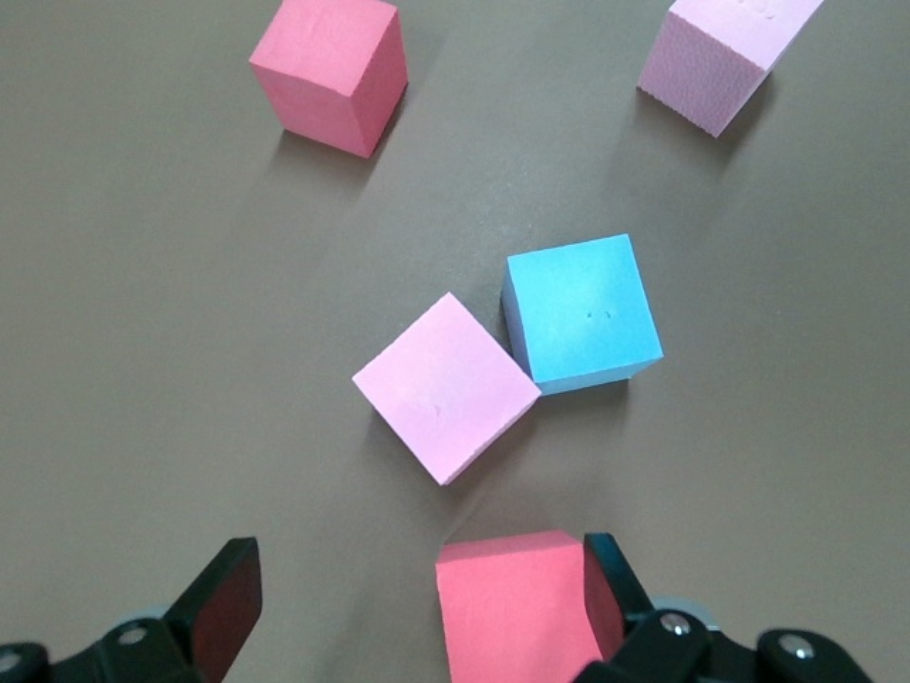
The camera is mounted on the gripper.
The pink cube near (444,406) is the target. How far do I shift sideways and vertically to align? Answer: 0.5 centimeters to the right; 2.3 centimeters up
how far from the red cube near (519,605) are the gripper tips right now Answer: around 8.5 centimeters
How far must the end effector travel sideways and vertically to aim directly at the light blue cube near (583,312)? Answer: 6.8 centimeters to the right; 6.4 centimeters up
Advance the TCP 16 centimeters along its approach direction: would it remain short of the pink cube near (444,406)? Yes or no? Answer: no
How far forward until the jaws are level with the light blue cube near (583,312)? Answer: around 9.2 centimeters
